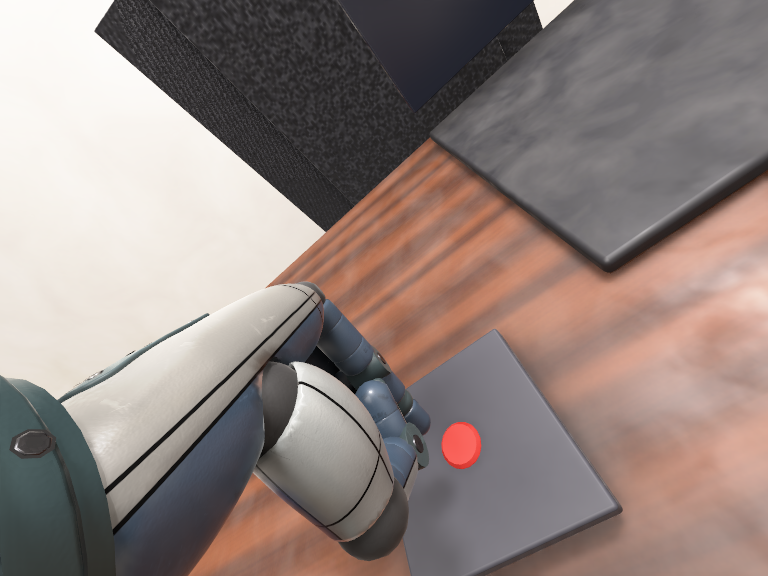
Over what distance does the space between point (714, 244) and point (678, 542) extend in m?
0.15

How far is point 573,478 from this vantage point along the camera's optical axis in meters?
0.15

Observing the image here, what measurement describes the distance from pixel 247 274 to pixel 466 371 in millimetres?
1522

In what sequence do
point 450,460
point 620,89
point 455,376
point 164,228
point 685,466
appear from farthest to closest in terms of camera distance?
point 164,228, point 620,89, point 455,376, point 450,460, point 685,466

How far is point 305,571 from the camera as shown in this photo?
9.28 inches

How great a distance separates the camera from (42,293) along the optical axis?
1.40m

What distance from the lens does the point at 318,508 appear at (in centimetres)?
7.9

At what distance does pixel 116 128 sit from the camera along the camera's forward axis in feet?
3.67

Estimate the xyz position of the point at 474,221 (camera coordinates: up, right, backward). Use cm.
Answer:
(6.5, 8.9, -32.3)

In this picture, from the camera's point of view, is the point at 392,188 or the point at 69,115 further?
the point at 69,115

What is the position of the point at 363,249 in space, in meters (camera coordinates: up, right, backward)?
(0.050, -0.027, -0.433)

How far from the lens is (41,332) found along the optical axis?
1509mm

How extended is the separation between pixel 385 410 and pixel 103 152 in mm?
1510

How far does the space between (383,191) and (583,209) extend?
0.30 metres

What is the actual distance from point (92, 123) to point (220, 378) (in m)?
1.50

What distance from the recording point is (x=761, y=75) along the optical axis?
0.20 m

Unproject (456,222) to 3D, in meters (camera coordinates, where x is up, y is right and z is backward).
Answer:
(0.068, 0.075, -0.340)

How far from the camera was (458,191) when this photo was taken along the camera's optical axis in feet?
1.21

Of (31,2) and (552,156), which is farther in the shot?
(31,2)

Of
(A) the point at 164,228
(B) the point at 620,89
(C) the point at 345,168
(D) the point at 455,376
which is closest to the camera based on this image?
(D) the point at 455,376

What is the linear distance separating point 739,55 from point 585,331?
21.6 centimetres

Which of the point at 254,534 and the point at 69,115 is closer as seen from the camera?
the point at 254,534

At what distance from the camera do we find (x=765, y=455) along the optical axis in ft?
0.44
